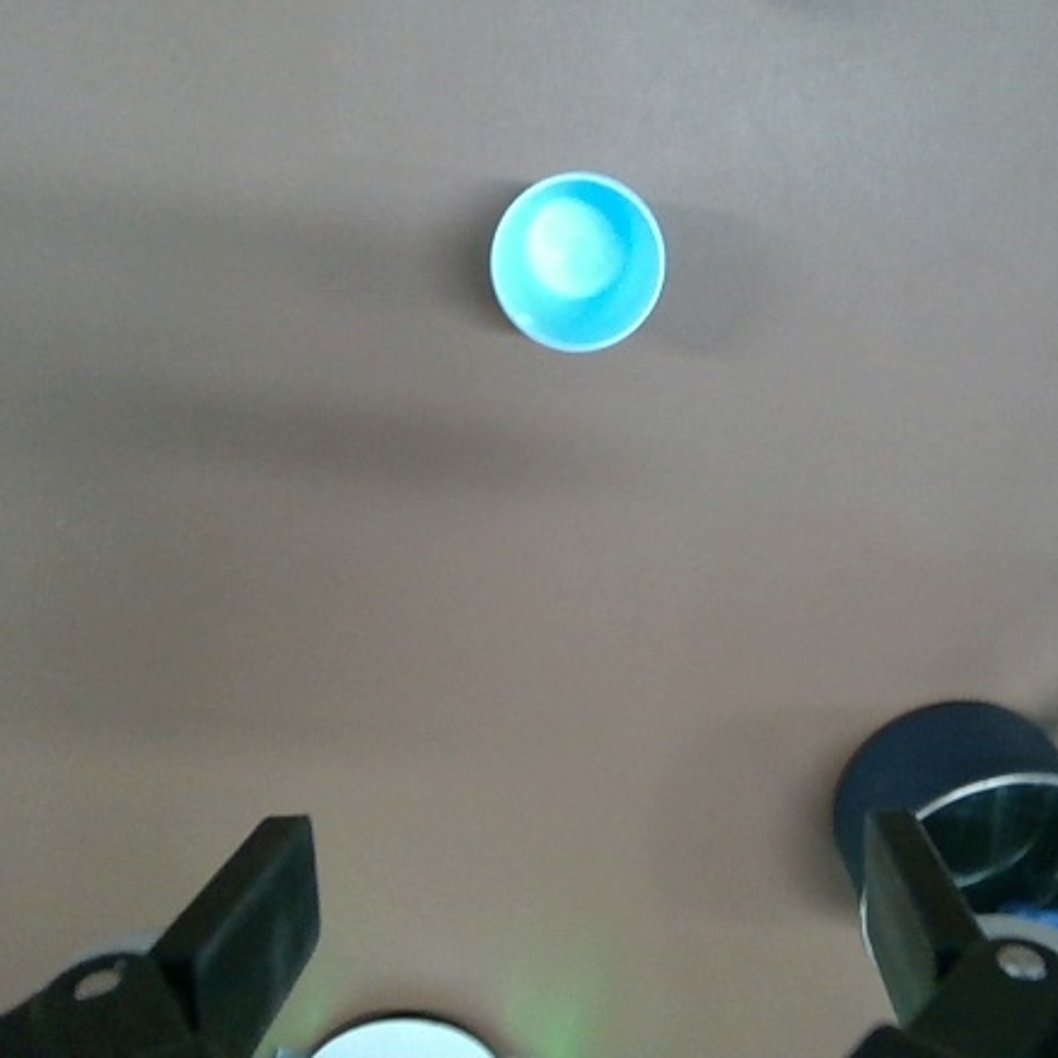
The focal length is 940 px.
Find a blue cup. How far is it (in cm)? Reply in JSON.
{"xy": [578, 259], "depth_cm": 47.6}
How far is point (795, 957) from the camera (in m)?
0.665
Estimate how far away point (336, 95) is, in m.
0.449
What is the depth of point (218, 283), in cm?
47.4
